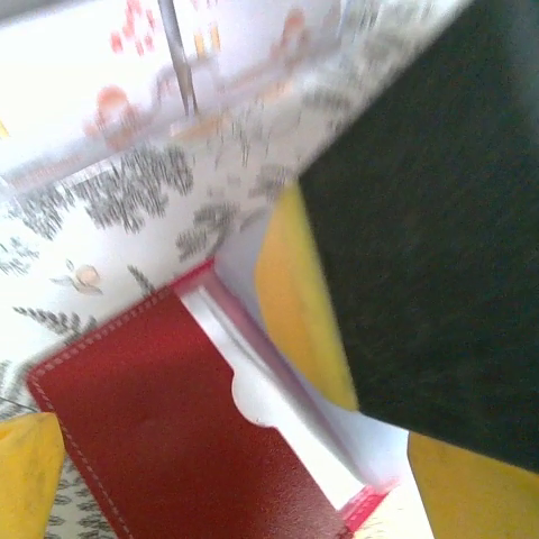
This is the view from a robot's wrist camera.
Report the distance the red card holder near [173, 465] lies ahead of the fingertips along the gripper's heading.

Around 2.9 centimetres

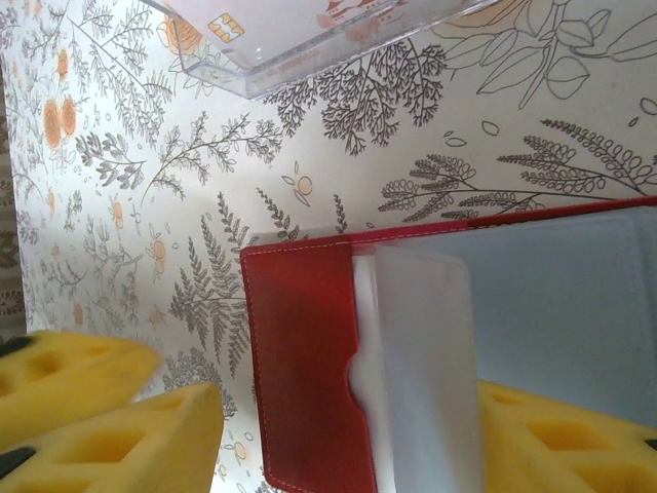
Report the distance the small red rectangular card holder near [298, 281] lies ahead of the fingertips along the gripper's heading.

Around 6.5 centimetres

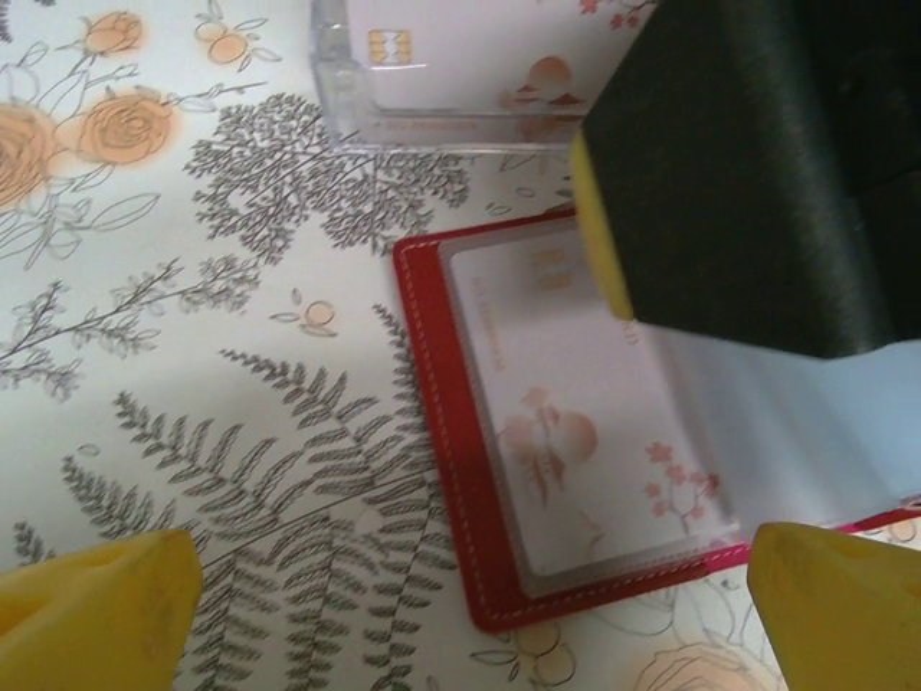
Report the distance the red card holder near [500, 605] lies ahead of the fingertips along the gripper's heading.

Around 2.4 centimetres

